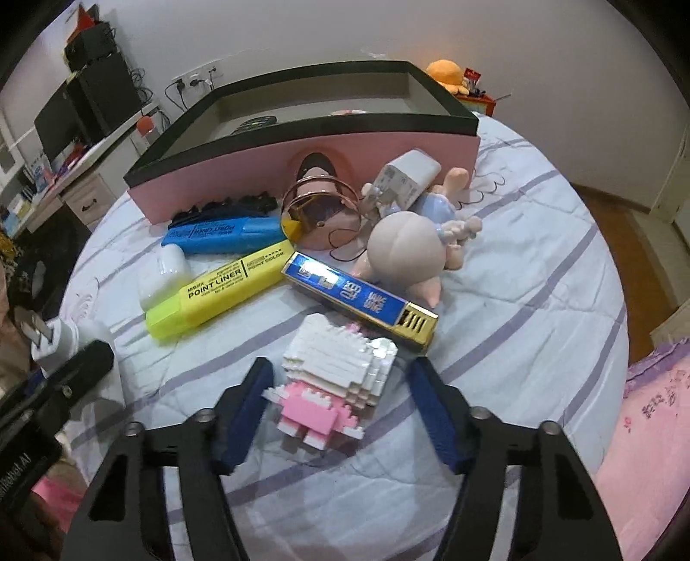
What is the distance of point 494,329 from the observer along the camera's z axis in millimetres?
117

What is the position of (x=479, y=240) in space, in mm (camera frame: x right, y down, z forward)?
(87, -35, 147)

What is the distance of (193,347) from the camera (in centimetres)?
13.2

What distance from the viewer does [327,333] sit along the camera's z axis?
107 millimetres

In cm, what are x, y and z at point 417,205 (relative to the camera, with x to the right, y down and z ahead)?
(4.3, -5.0, 13.7)

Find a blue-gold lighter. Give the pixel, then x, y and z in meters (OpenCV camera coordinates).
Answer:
[362,298], at (0.010, 0.001, 0.117)

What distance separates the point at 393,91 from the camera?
0.278 meters

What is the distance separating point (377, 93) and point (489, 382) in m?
0.362

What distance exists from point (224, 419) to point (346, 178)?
0.476ft

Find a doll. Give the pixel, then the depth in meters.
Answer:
(410, 255), 0.114 meters

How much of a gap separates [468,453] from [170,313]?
155mm

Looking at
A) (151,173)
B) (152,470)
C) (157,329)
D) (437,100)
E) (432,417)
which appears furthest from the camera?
(437,100)

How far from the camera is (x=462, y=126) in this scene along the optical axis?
13.4cm

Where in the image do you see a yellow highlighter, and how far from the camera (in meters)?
(220, 294), 0.136 meters

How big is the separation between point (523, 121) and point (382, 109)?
1.264 meters

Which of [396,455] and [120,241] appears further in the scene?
[120,241]

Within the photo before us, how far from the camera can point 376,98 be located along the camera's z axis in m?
0.284

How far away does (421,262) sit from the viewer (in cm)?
11.5

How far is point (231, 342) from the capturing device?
0.131 meters

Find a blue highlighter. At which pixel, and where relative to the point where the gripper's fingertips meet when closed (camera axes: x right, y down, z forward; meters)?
(224, 235), offset (-0.075, -0.075, 0.029)

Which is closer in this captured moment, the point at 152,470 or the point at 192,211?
the point at 152,470
